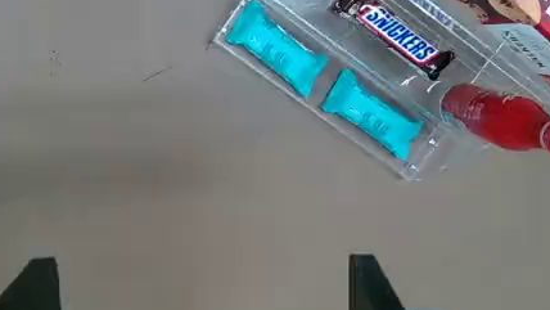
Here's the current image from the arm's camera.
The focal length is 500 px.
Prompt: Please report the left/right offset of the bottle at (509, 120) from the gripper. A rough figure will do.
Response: 25 centimetres right

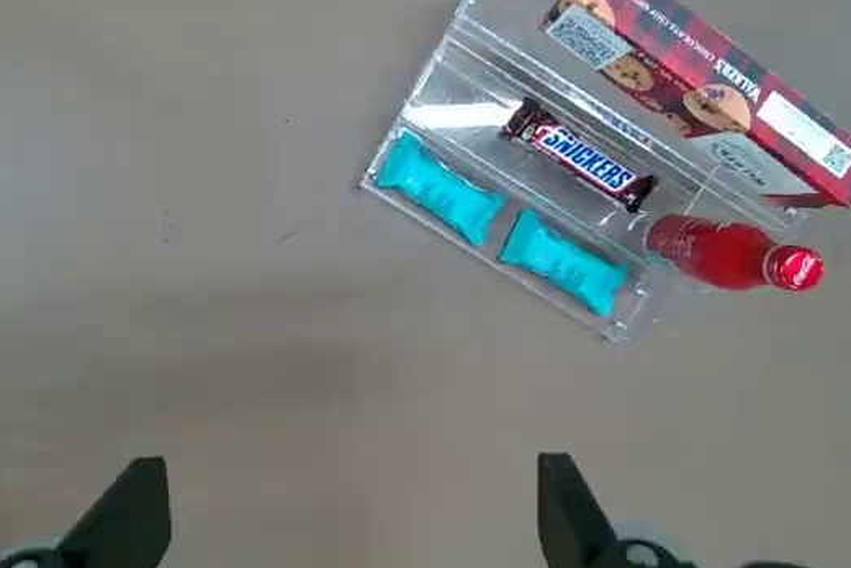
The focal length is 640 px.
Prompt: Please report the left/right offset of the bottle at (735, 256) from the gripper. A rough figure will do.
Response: 25 centimetres right

